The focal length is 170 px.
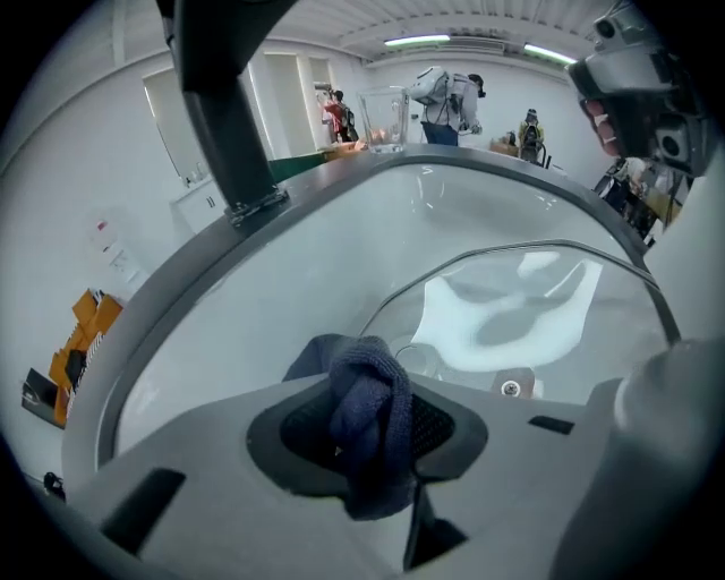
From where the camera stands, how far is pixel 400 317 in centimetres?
21.2

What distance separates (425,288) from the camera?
0.228 metres

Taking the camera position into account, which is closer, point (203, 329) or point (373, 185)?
point (203, 329)

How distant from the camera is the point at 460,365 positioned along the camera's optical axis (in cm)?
16.4

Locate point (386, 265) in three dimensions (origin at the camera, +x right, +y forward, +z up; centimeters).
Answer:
(3.4, 21.2, 3.0)

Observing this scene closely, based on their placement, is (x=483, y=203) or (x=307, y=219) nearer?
(x=307, y=219)

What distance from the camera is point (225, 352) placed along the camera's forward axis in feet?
0.284

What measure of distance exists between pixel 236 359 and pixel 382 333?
154mm

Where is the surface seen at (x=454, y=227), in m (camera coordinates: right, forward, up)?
(0.143, 0.230, 0.094)

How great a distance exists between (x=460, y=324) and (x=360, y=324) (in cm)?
12.3

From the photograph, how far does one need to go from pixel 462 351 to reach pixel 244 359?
0.209 meters

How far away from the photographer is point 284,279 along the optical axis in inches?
4.50

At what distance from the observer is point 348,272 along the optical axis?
0.539 feet

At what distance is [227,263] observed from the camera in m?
0.085

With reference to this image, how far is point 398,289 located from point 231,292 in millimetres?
189

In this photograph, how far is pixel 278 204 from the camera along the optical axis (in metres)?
0.121

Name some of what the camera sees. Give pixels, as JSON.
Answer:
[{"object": "bunched dark cloth", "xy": [366, 397]}]

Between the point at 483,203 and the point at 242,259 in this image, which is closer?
the point at 242,259
